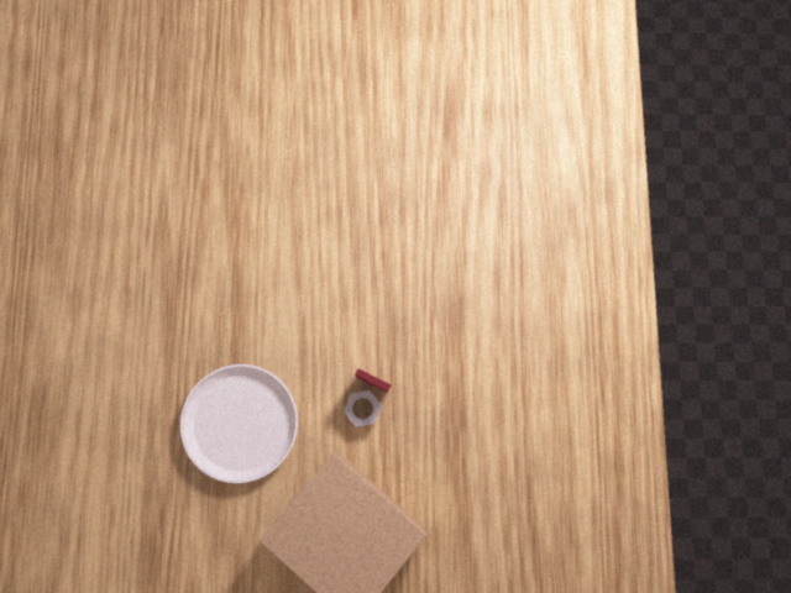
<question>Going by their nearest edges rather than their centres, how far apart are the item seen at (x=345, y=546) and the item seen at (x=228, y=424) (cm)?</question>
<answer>4 centimetres</answer>
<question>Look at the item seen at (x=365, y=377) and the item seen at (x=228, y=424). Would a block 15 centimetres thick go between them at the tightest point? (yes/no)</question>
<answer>no</answer>
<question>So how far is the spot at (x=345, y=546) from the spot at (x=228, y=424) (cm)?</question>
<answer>20 centimetres</answer>
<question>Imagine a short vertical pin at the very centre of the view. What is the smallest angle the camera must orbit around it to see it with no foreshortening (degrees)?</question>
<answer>80°</answer>
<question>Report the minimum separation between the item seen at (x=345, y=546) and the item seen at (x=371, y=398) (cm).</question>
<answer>4 centimetres</answer>
